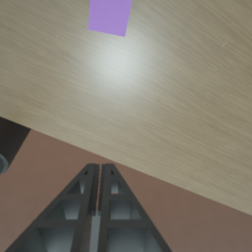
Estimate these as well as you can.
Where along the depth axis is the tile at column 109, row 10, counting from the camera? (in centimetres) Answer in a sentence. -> The estimated depth of the tile at column 109, row 10 from the camera is 28.6 centimetres.
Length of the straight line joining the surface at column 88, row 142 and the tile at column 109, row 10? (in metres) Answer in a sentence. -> The 3D distance between the surface at column 88, row 142 and the tile at column 109, row 10 comes to 0.255 metres.
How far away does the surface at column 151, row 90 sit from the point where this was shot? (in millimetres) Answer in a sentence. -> The distance from the camera to the surface at column 151, row 90 is 366 millimetres.
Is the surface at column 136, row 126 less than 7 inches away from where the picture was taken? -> No.
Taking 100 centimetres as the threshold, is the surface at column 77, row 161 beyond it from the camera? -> Yes.
